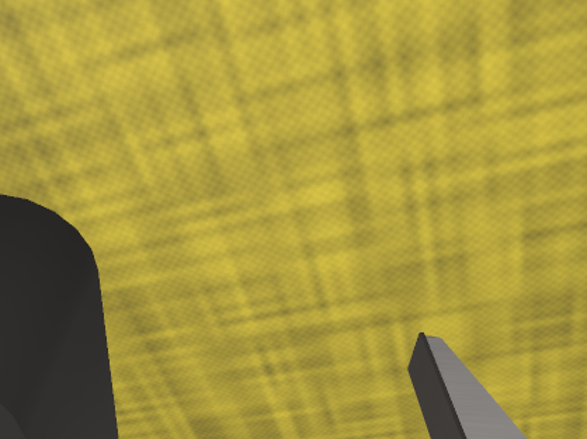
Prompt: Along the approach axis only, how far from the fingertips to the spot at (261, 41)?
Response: 0.009 metres

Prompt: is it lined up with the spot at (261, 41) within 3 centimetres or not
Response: No

